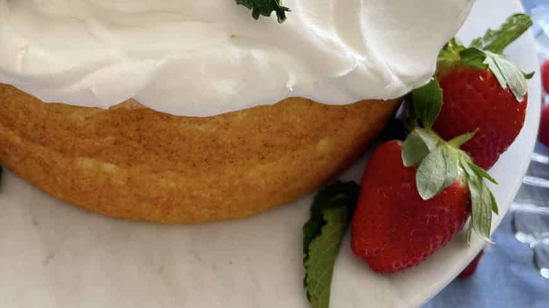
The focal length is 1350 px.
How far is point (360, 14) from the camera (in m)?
0.510
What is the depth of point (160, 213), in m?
0.540
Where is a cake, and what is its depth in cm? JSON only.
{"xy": [211, 67], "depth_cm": 48.6}
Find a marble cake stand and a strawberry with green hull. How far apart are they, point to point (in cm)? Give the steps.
Marble cake stand: at (123, 264), depth ~ 52.3 cm
Strawberry with green hull: at (483, 92), depth ~ 53.5 cm
Gap across the image ~ 15.7 cm
Depth gap = 53.5 - 52.3 = 1.2 cm
Total distance = sqrt(gap across the image**2 + depth gap**2) = sqrt(15.7**2 + 1.2**2) = 15.7 cm
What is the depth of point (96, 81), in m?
0.483
